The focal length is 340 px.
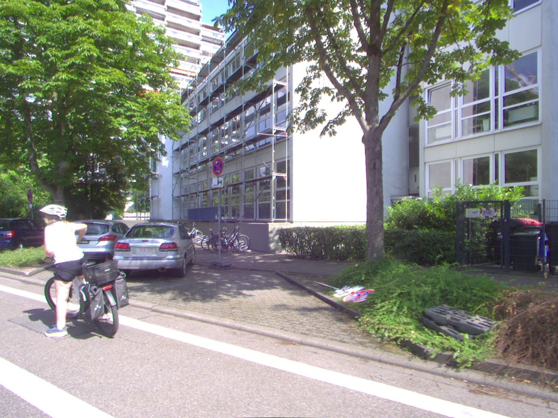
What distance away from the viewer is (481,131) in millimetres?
16672

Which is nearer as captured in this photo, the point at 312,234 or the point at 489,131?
the point at 312,234

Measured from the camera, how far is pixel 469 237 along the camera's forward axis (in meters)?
10.5

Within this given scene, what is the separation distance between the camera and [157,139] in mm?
17646

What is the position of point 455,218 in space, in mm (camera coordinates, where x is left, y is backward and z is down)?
(-5470, -10688, 287)

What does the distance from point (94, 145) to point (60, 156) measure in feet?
5.07

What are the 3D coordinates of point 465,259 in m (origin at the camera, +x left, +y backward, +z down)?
(-5.47, -10.08, 1.44)

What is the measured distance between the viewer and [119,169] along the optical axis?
19.2 m

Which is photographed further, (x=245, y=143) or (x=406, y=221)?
(x=245, y=143)

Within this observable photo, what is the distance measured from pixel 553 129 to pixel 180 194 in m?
24.2

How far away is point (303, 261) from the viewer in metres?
12.4

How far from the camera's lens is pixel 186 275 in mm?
9500

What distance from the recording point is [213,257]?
1384 cm

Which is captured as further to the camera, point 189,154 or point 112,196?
point 189,154

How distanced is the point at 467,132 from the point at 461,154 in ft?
4.05

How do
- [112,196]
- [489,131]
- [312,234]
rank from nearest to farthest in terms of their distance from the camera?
[312,234], [489,131], [112,196]

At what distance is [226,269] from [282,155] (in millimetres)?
7424

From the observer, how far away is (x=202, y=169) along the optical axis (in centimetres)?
2674

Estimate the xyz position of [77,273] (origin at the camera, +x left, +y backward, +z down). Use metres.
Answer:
(2.73, -4.59, 0.84)

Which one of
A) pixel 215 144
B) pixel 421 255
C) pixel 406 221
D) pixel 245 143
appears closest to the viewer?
pixel 421 255

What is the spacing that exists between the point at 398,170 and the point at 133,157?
1393 centimetres

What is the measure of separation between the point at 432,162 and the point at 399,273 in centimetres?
1262

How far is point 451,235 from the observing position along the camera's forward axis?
1016 centimetres
